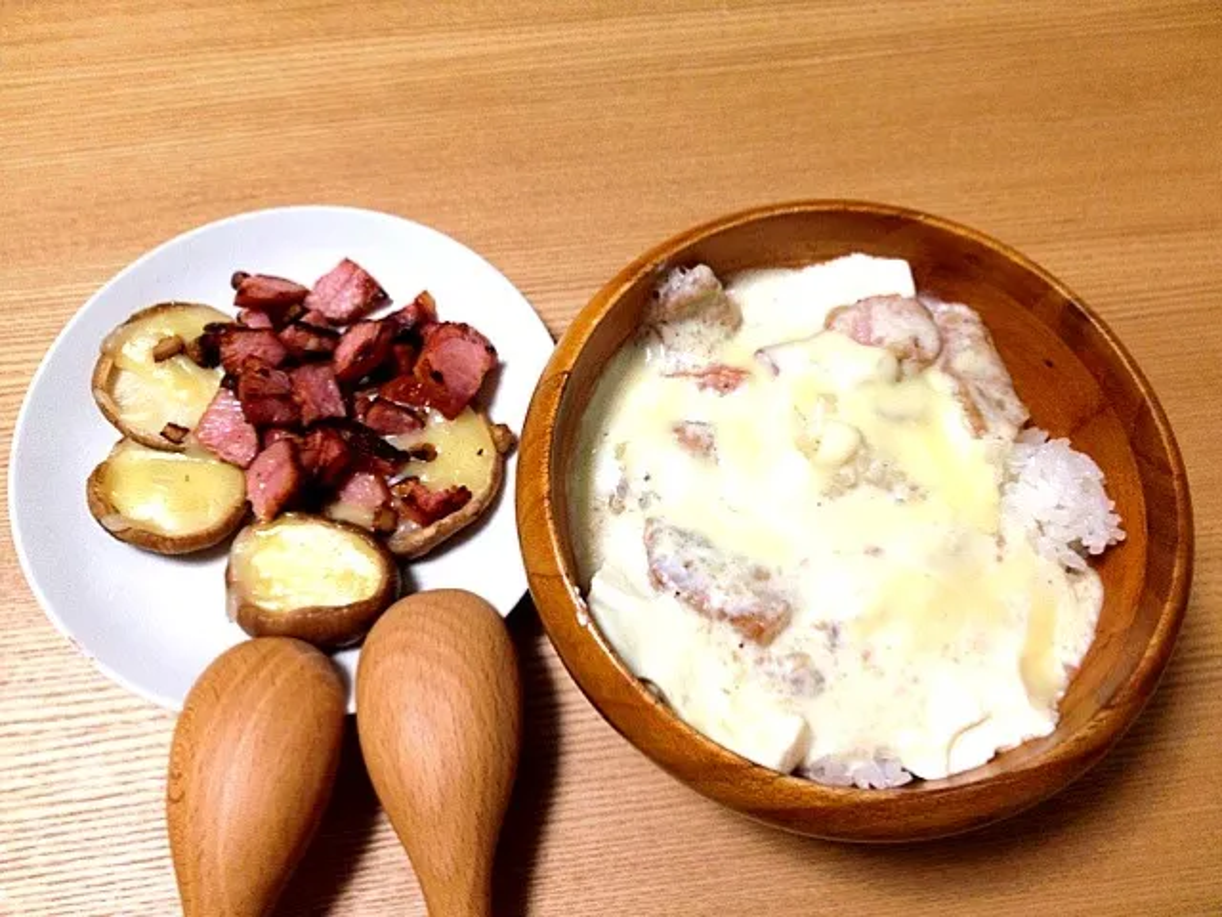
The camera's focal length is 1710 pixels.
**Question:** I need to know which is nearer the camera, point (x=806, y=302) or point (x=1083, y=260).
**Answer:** point (x=806, y=302)

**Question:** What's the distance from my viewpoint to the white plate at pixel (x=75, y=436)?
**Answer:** 554 mm

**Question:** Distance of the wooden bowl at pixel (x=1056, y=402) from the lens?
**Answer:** 507 mm

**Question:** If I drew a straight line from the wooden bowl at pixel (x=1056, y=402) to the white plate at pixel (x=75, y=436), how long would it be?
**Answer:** 309 mm

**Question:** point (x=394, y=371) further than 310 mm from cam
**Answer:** yes

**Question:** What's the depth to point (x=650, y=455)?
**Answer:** 492 mm

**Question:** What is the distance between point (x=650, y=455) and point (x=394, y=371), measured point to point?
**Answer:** 114 mm

